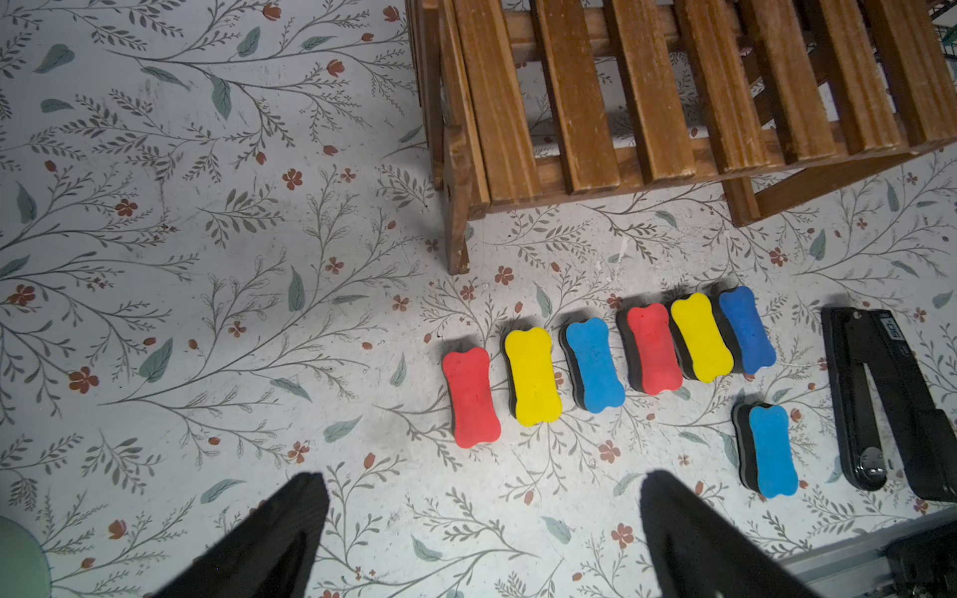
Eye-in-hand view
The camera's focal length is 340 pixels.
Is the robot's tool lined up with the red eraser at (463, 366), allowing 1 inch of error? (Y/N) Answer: N
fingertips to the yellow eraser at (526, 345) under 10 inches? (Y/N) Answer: Y
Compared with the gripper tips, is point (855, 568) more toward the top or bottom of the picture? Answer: Point (855, 568) is nearer the bottom of the picture than the gripper tips.
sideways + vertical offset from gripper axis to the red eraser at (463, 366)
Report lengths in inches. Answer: The alignment correction needed for the red eraser at (463, 366) in the gripper's own frame is 0.4 inches left and 2.9 inches down.
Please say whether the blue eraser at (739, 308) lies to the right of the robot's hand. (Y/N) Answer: Y
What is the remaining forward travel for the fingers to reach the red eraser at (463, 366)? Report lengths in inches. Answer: 5.9 inches from the fingertips.
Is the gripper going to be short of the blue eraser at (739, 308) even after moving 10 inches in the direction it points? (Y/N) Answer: N
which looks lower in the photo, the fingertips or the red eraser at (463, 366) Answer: The fingertips are lower in the photo.
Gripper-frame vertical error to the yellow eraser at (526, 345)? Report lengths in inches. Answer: Go 2.6 inches down.
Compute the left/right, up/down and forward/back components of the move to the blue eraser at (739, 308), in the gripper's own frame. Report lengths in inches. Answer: It's 9.0 inches right, 2.0 inches down and 7.7 inches forward.
